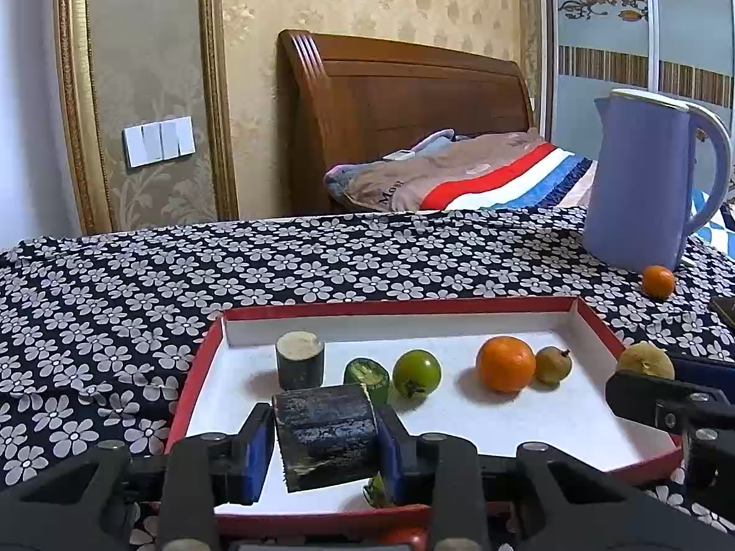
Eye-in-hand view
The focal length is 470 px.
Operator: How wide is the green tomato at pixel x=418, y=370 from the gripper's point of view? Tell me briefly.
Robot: Somewhere near 34 millimetres.
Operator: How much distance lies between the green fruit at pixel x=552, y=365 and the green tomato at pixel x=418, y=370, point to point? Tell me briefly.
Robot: 107 millimetres or so.
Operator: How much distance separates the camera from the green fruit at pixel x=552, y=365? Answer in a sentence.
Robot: The green fruit at pixel x=552, y=365 sits about 314 millimetres away.
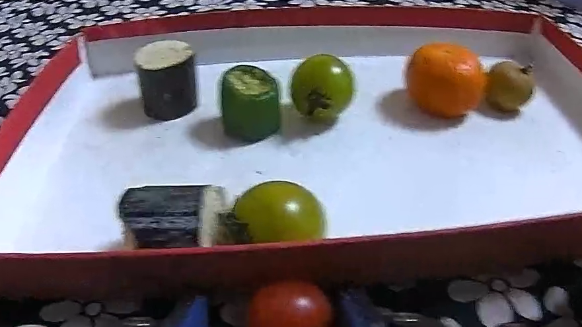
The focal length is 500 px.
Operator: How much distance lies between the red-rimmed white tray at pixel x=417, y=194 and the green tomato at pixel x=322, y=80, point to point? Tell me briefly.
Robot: 72 millimetres or so.
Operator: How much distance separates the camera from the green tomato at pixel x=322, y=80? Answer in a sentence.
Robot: The green tomato at pixel x=322, y=80 sits about 237 millimetres away.
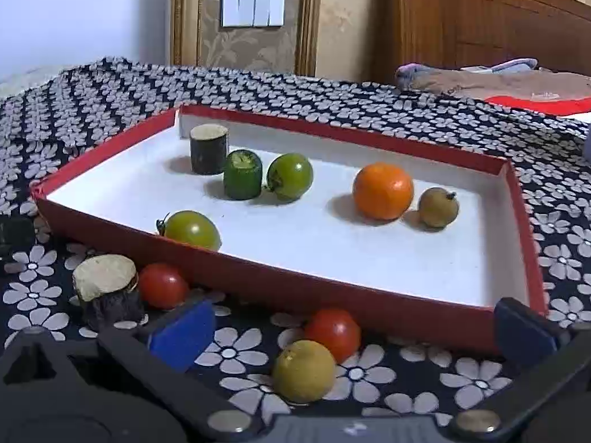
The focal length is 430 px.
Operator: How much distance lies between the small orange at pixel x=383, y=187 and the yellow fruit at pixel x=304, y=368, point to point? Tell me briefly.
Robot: 153 millimetres or so.
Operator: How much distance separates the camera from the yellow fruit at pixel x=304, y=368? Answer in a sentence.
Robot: The yellow fruit at pixel x=304, y=368 sits about 161 millimetres away.
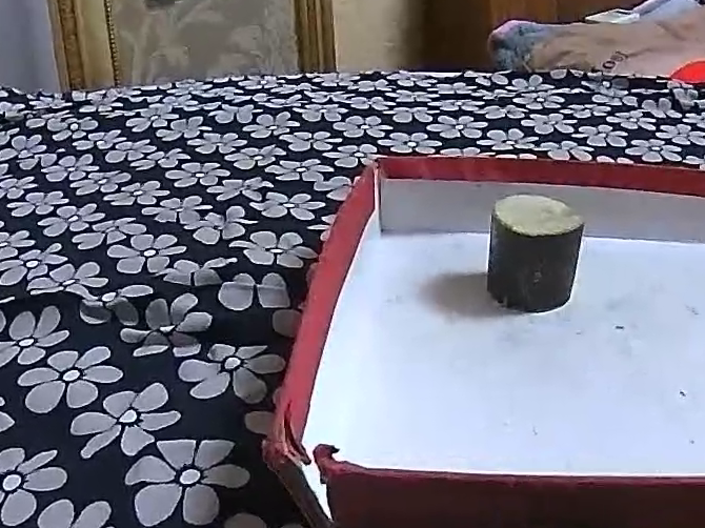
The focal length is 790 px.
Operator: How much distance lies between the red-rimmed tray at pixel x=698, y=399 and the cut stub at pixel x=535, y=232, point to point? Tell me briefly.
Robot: 81 millimetres or so.
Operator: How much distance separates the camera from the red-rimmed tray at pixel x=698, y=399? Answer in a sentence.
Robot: The red-rimmed tray at pixel x=698, y=399 sits about 245 millimetres away.
